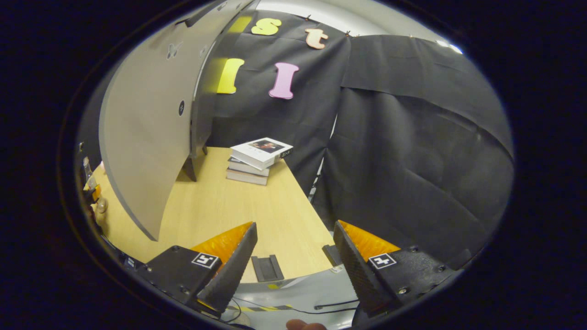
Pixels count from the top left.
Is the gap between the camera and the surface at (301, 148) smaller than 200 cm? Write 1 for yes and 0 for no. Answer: 1
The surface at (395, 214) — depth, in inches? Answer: It's 26.4 in away.
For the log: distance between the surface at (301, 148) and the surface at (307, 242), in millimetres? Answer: The distance is about 761 mm.
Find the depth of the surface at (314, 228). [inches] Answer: Maybe 16.1 in.
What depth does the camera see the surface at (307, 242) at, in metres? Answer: The depth is 0.357 m.
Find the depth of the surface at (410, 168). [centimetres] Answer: That's 59.5 cm.
